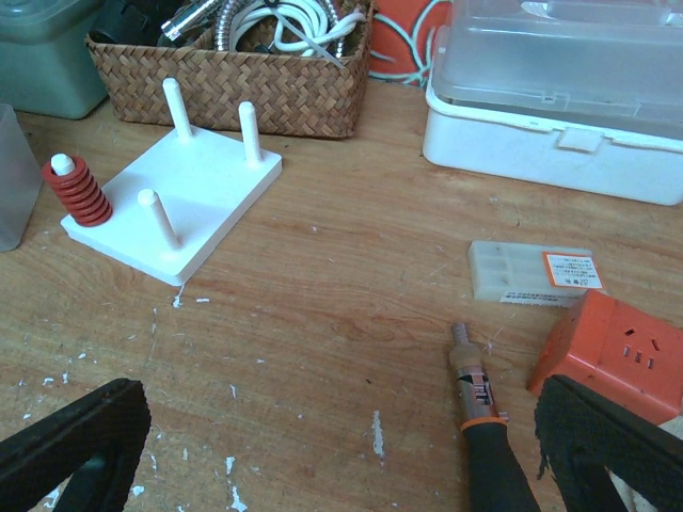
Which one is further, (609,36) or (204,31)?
(204,31)

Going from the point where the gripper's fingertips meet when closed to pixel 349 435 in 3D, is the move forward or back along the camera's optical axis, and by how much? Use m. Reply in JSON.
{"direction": "forward", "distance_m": 0.160}

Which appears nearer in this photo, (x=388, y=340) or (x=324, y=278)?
(x=388, y=340)

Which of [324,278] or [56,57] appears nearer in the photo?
[324,278]

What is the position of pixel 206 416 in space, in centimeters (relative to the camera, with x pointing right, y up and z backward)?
(-8.3, -10.2, -26.0)

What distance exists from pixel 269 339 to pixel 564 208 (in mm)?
297

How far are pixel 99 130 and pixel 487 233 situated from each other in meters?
0.41

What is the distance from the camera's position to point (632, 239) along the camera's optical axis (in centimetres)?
36.8

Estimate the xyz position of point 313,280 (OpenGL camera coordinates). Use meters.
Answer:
(-0.020, -0.021, -0.328)

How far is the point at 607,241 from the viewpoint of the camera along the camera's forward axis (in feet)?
1.20

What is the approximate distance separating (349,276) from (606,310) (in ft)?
0.57

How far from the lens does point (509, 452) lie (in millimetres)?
229

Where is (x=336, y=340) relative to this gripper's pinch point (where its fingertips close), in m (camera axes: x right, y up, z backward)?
(-0.002, -0.029, -0.200)

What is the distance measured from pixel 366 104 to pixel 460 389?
34.8 cm

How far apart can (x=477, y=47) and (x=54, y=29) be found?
1.213 feet

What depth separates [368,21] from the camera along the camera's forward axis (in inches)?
16.66

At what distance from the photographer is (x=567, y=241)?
0.36 meters

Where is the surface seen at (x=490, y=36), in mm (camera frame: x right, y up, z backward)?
(119, 170, -322)

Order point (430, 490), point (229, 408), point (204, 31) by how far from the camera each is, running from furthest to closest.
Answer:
point (204, 31), point (229, 408), point (430, 490)

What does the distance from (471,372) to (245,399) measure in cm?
14.6

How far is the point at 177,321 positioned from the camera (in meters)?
0.30

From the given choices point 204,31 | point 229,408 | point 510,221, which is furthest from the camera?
point 204,31

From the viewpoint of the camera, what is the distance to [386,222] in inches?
14.56

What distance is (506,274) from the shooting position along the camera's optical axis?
1.036 ft

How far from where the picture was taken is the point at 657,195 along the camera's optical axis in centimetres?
38.5

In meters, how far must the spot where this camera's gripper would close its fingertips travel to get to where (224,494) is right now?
0.18

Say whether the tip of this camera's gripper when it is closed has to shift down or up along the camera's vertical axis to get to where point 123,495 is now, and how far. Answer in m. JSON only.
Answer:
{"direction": "down", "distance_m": 0.018}
